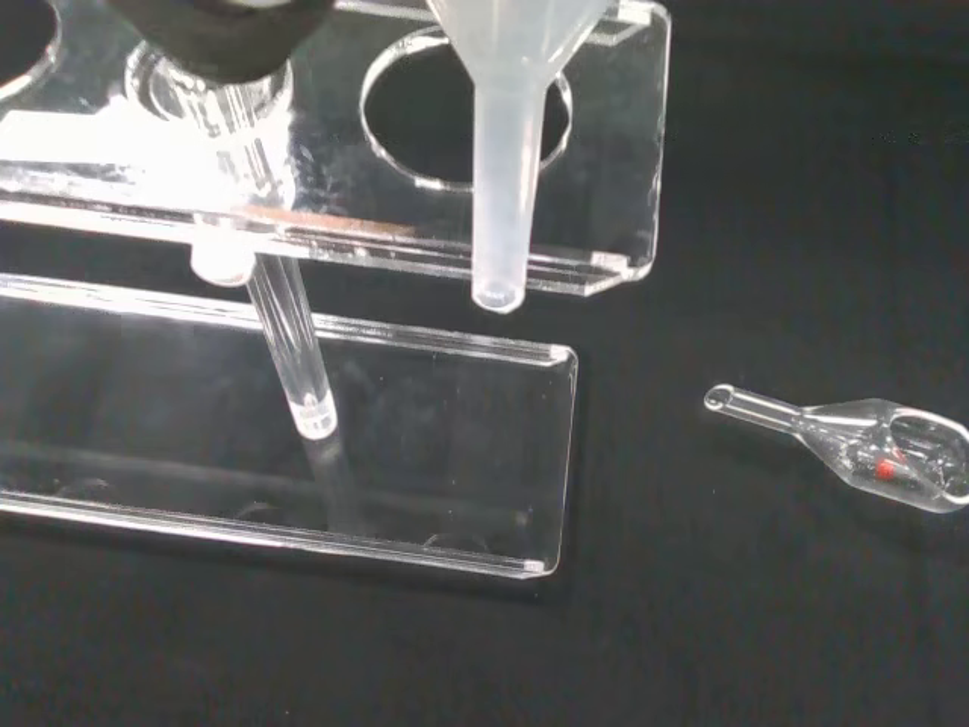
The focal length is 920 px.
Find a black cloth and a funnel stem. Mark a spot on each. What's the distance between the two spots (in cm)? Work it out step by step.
Black cloth: at (738, 589), depth ≈ 34.2 cm
Funnel stem: at (742, 405), depth ≈ 37.0 cm
Gap across the image ≈ 6.7 cm
Depth gap = 37.0 - 34.2 = 2.8 cm
Straight-line distance = sqrt(gap across the image^2 + depth gap^2) = sqrt(6.7^2 + 2.8^2) = 7.3 cm
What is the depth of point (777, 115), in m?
0.449
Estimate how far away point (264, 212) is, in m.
0.186
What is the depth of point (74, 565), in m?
0.337
